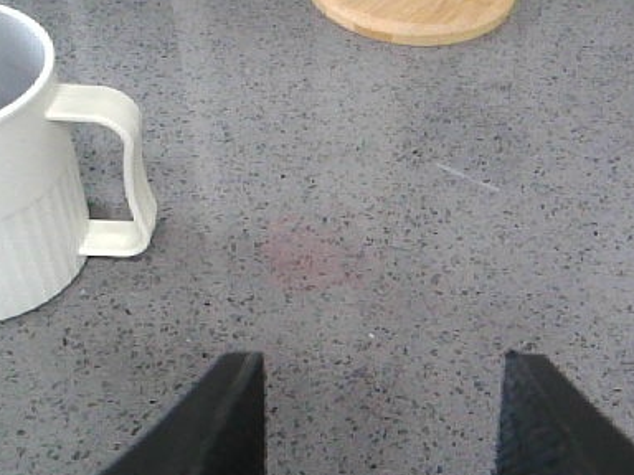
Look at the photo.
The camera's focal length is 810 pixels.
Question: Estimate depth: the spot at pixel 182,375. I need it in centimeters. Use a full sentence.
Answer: The distance between the camera and the spot at pixel 182,375 comes out to 31.0 centimeters.

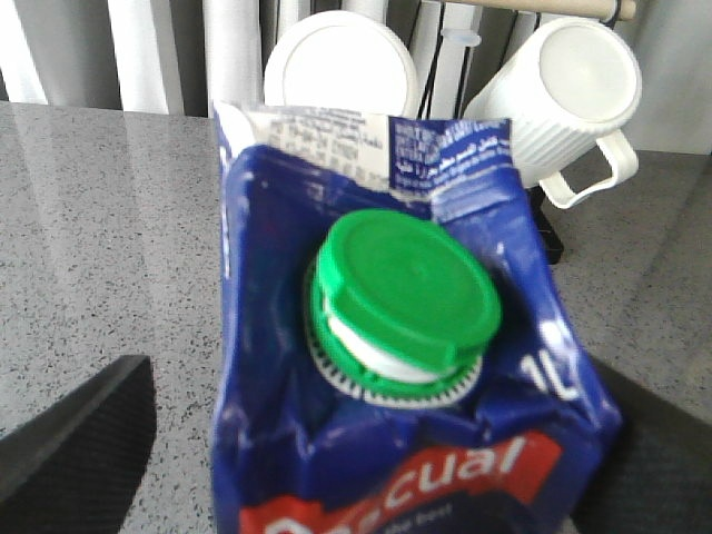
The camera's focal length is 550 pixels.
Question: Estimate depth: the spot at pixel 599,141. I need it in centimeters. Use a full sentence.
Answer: The distance between the camera and the spot at pixel 599,141 comes out to 32.6 centimeters.

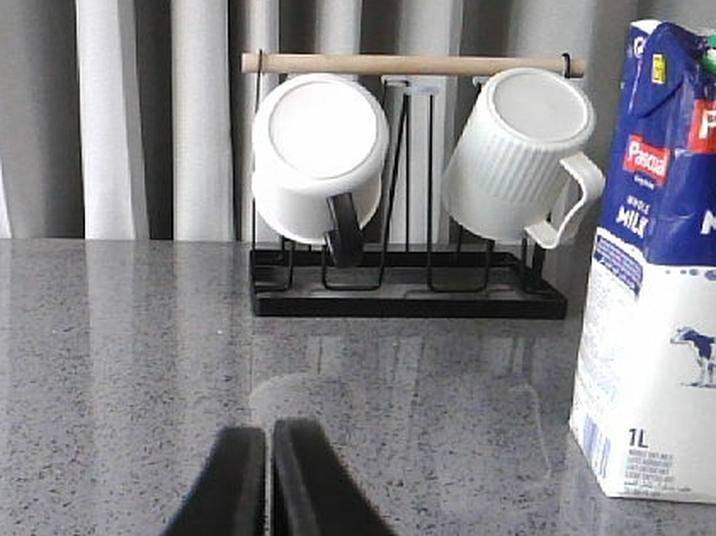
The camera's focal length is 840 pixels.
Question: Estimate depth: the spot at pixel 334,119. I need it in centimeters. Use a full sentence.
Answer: The distance between the camera and the spot at pixel 334,119 comes out to 53.4 centimeters.

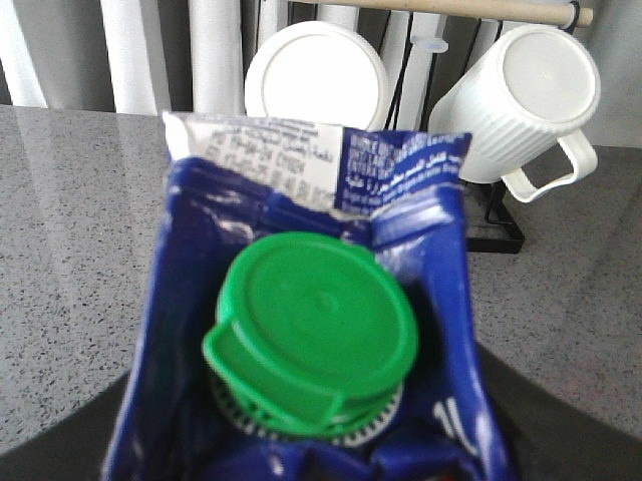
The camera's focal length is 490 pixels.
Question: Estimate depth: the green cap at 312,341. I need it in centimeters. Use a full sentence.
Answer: The distance between the camera and the green cap at 312,341 comes out to 7.0 centimeters.

